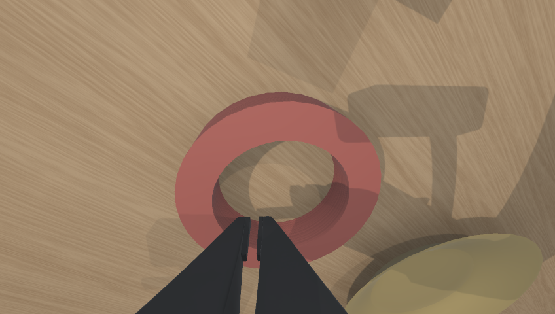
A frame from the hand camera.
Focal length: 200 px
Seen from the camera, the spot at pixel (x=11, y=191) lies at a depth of 4.5 inches.
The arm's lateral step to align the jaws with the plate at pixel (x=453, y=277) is 7.6 inches to the right.
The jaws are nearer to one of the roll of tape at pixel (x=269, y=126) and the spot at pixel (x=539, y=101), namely the roll of tape.
